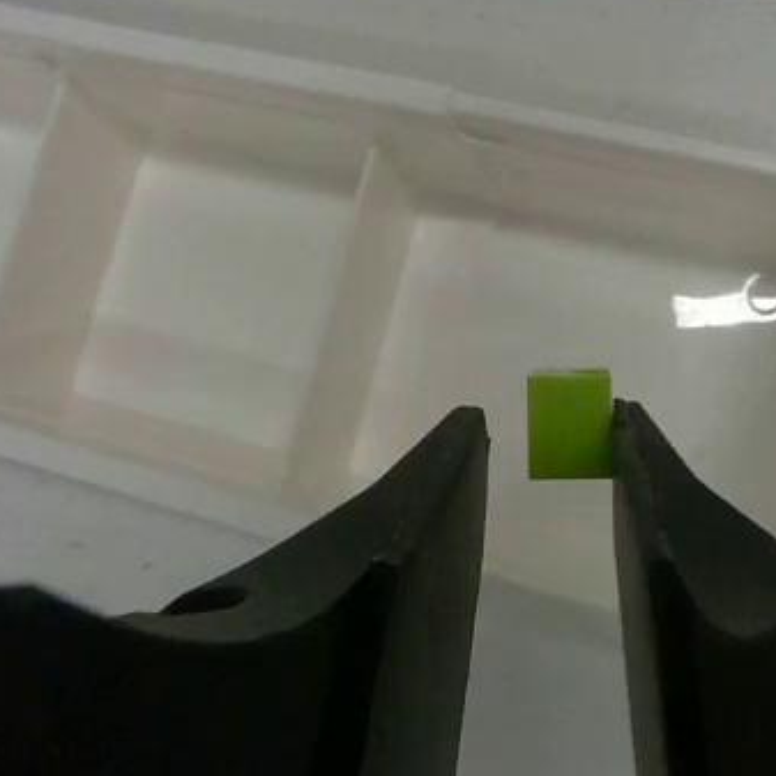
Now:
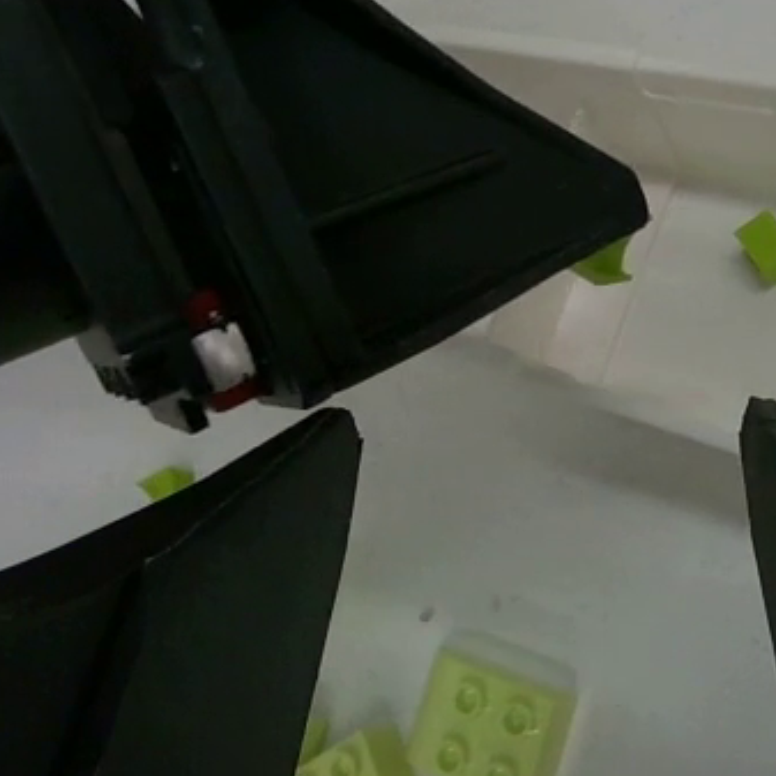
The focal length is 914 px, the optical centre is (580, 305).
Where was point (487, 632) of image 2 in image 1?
out of view
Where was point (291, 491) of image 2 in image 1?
on the gripper
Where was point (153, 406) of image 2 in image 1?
moved
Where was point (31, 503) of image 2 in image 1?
out of view
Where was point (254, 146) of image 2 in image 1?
moved
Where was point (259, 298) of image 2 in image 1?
moved
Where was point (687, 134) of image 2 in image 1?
[519, 176]
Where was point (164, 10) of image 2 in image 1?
moved
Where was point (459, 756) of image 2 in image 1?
out of view
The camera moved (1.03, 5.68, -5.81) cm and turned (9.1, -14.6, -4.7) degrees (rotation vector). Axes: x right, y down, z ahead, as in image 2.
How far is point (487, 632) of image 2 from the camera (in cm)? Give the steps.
Match in image 1: out of view, so can't triangulate
Estimated depth ≈ 27.9 cm
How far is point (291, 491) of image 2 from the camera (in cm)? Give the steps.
Match in image 1: it moves with the camera, so can't triangulate
Estimated depth ≈ 11.5 cm
